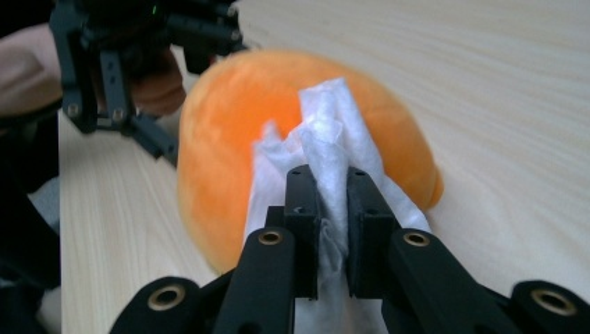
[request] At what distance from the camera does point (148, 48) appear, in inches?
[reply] 7.8
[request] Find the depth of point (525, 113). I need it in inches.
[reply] 7.8
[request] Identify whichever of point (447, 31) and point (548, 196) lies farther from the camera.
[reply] point (447, 31)
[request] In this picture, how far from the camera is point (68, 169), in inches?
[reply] 12.3
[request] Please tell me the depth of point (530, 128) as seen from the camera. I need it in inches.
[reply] 7.5
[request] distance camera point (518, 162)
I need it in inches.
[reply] 7.0
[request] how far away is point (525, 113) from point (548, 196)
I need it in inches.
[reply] 2.6
